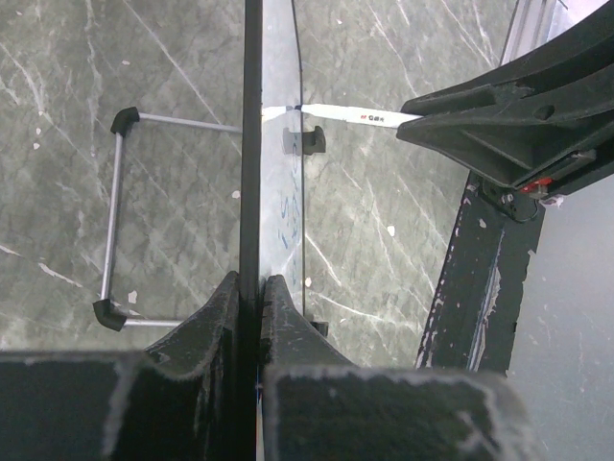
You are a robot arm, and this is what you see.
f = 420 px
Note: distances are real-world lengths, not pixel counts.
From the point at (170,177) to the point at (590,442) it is 21.7 inches.
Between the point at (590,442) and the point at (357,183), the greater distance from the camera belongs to the point at (590,442).
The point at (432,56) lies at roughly 19.1 inches from the camera.
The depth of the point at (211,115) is 13.1 inches.
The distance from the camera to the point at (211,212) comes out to 12.6 inches.
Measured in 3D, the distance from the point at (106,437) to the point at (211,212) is 11.7 inches.
